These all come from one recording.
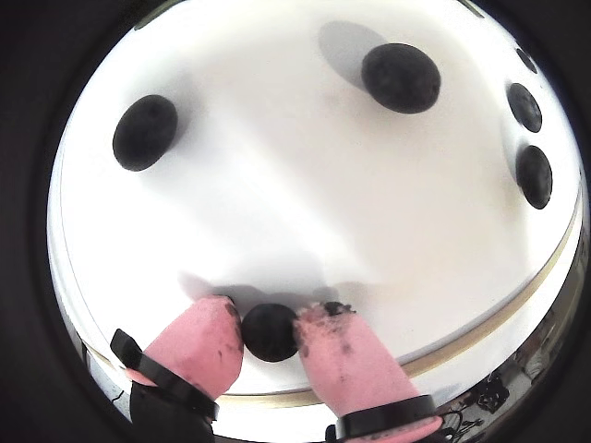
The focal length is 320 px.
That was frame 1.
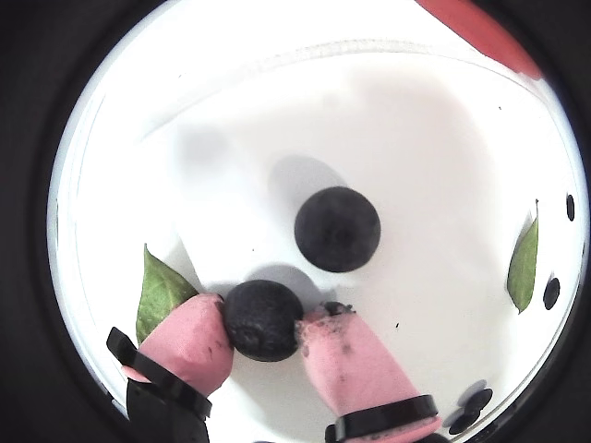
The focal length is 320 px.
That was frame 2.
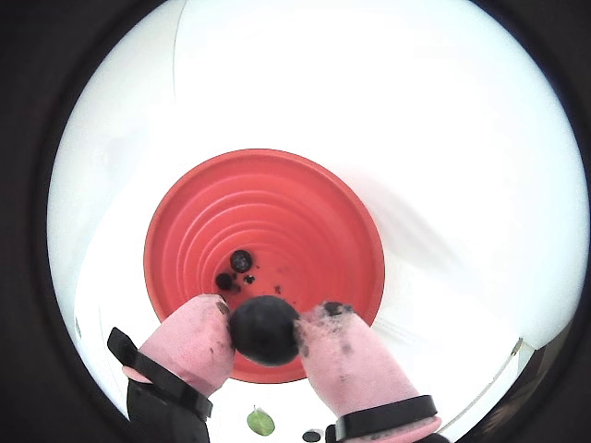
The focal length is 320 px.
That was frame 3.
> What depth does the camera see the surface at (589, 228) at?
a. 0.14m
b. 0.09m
a. 0.14m
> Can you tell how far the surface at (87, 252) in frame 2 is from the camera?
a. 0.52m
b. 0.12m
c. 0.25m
b. 0.12m
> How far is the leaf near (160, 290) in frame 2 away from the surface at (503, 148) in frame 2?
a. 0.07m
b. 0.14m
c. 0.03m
b. 0.14m
